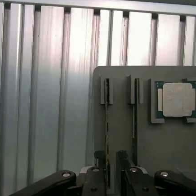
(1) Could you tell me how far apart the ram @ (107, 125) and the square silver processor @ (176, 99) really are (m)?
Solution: approx. 0.094m
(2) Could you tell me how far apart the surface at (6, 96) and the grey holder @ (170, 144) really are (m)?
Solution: approx. 0.228m
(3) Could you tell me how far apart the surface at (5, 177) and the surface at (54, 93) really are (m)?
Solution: approx. 0.131m
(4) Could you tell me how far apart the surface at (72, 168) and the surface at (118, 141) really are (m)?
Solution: approx. 0.073m
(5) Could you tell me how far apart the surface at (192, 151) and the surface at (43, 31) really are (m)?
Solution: approx. 0.257m
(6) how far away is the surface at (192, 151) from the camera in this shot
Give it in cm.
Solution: approx. 23.2cm
